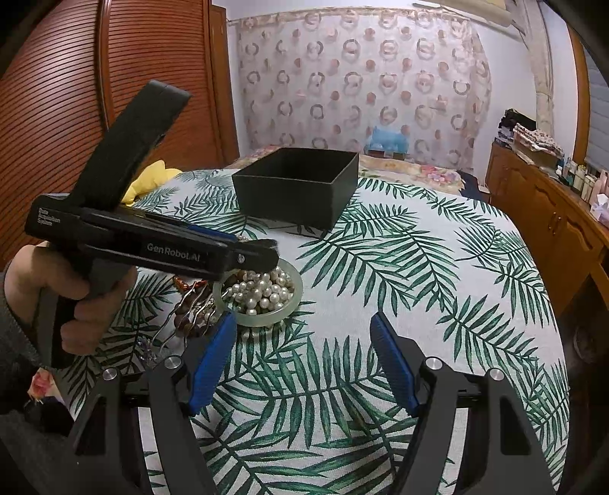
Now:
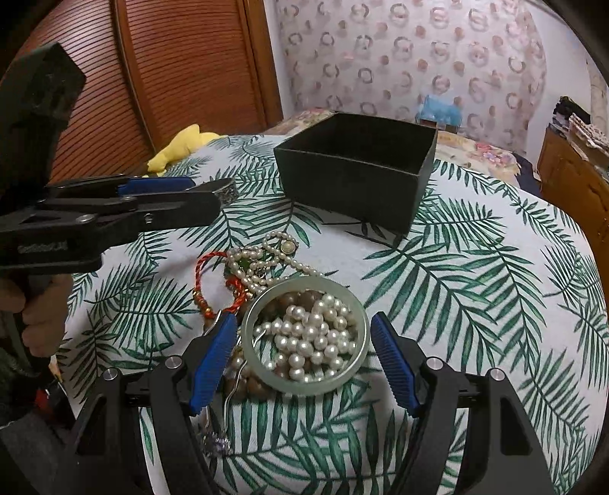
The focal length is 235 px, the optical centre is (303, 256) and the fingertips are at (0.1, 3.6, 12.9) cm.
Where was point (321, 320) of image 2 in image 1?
[267, 280]
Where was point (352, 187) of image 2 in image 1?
[288, 199]
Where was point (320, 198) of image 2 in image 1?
[266, 210]
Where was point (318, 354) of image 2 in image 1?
[264, 300]
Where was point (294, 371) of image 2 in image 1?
[249, 311]
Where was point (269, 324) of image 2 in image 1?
[231, 288]
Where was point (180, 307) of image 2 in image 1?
[163, 290]
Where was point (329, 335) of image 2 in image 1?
[273, 287]
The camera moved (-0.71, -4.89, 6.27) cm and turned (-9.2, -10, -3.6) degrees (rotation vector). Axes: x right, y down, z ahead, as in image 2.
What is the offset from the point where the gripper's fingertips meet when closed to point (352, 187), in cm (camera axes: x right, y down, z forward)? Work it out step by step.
Match in image 1: (288, 199)
Lens distortion: small
Without the rotation = (288, 199) rotated by (9.2, 10, 3.6) degrees = (335, 157)
Parallax in y = 157 − 187 = -30 px
Pixels from centre = 157 − 256 = -99 px
Depth = (focal length × move down − pixels from centre × move ahead) / parallax = (235 × (-4.89) − (-99) × 6.27) / (-30) = (-1149.15 − (-620.73)) / (-30) = -528.42 / (-30) = 17.6 cm
Right of the camera ≈ 3.9 cm
Down from the camera ≈ -5.4 cm
Offset = (right, down, depth) − fingertips = (3.9, -5.4, 17.6) − (0.1, 3.6, 12.9) = (3.8, -9.0, 4.7) cm
Would closing now pinch that exact spot? no
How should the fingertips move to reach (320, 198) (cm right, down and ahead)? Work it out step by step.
Match in image 1: (266, 210)
Lens distortion: small
Without the rotation = (266, 210) rotated by (9.2, 10, 3.6) degrees = (311, 169)
Parallax in y = 169 − 198 = -29 px
Pixels from centre = 169 − 256 = -87 px
Depth = (focal length × move down − pixels from centre × move ahead) / parallax = (235 × (-4.89) − (-87) × 6.27) / (-29) = (-1149.15 − (-545.49)) / (-29) = -603.66 / (-29) = 20.8 cm
Right of the camera ≈ 1.6 cm
Down from the camera ≈ -5.3 cm
Offset = (right, down, depth) − fingertips = (1.6, -5.3, 20.8) − (0.1, 3.6, 12.9) = (1.5, -8.9, 7.9) cm
Would closing now pinch that exact spot? no
